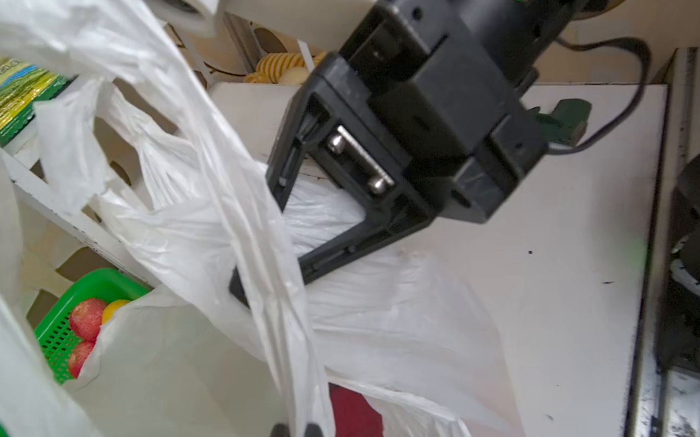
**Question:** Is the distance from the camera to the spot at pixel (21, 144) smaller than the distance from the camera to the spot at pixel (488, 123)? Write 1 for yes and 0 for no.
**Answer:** 0

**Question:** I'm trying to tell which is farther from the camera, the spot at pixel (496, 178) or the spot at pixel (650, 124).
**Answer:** The spot at pixel (650, 124)

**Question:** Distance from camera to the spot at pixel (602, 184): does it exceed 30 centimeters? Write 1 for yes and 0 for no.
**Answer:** 1

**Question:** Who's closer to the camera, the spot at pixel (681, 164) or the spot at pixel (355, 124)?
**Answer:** The spot at pixel (355, 124)

